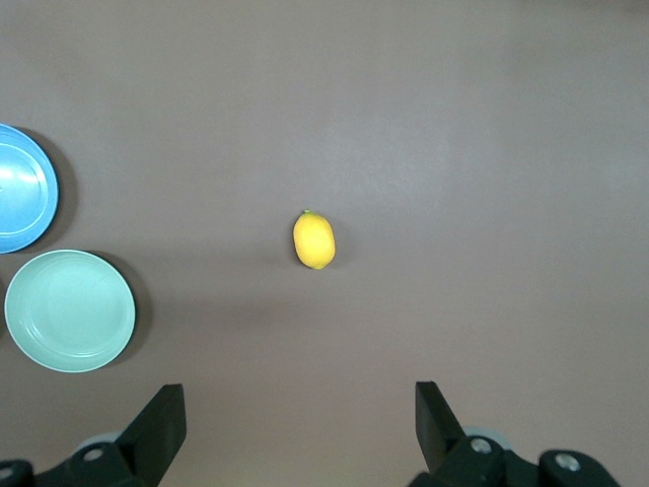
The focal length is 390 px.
Q: Can you tell if point [447, 449] is closer to the camera than point [316, 98]? (yes/no)
A: yes
Q: From the camera, how far is point [236, 312]?
A: From where the picture was taken, point [236, 312] is about 25.4 inches away.
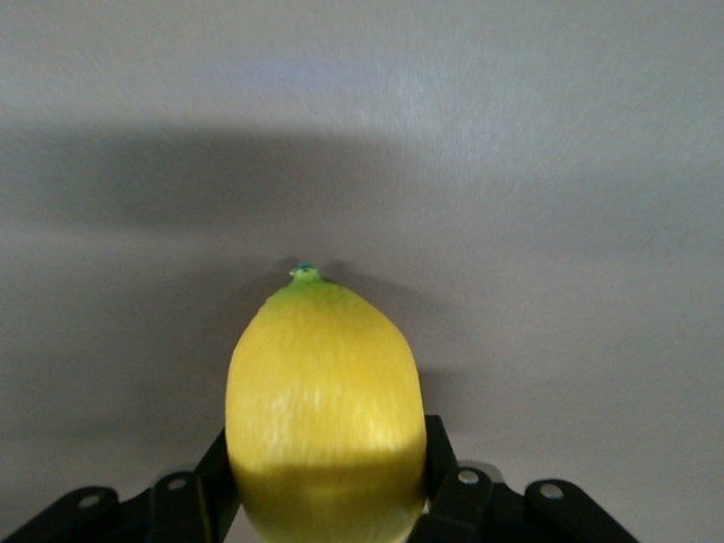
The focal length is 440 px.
Q: From the camera, how far is point [487, 198]?
A: From where the picture was taken, point [487, 198] is about 6.0 inches away.
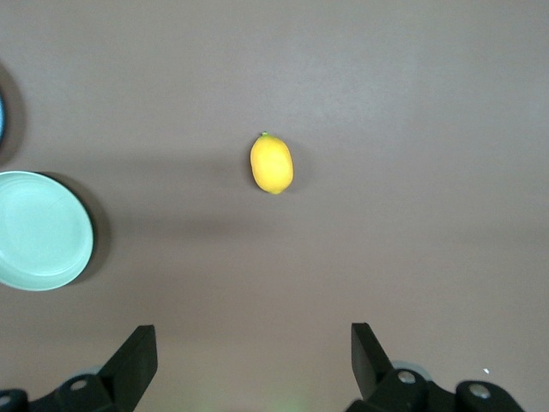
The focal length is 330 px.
Q: From the camera, how far is point [337, 130]?
A: From where the picture was taken, point [337, 130] is about 20.3 inches away.
